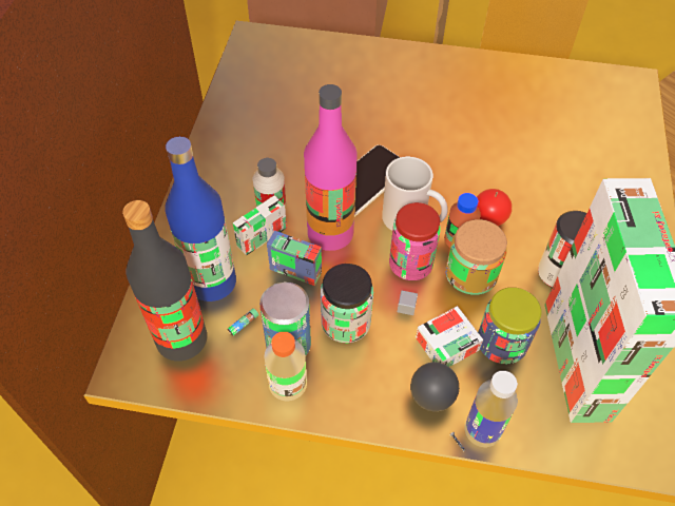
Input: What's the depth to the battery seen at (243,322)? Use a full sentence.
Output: Seen from the camera, the battery seen at (243,322) lies at a depth of 1.063 meters.
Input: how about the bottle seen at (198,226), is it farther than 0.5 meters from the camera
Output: Yes.
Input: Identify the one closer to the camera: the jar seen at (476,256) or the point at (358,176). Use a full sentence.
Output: Checking the jar seen at (476,256) against the point at (358,176), the one with less depth is the jar seen at (476,256).
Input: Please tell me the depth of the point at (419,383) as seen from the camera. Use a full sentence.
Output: From the lens, the point at (419,383) is about 0.962 meters away.
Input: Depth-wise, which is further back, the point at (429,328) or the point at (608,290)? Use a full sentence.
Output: Out of the point at (429,328) and the point at (608,290), the one further from the camera is the point at (429,328).
